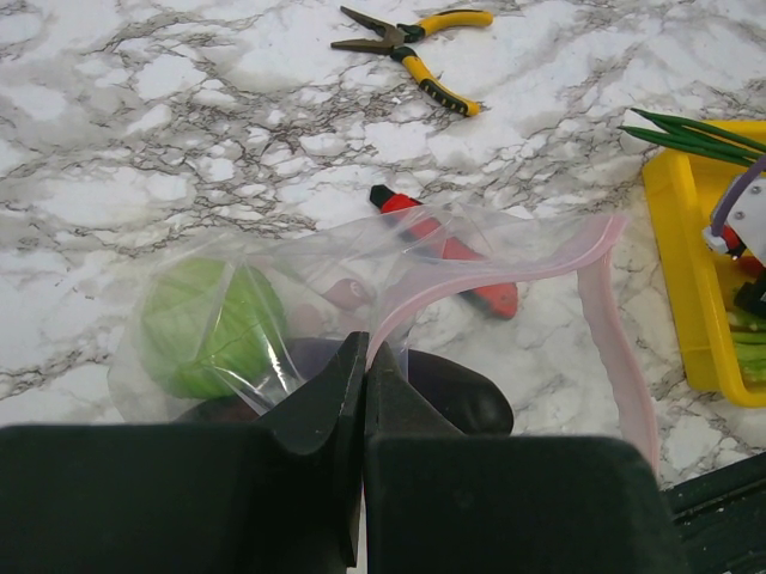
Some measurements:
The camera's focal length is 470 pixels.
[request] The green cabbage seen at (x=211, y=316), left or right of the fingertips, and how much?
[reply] 4.0 in to the left
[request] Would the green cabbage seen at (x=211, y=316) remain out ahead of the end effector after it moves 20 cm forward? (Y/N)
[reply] N
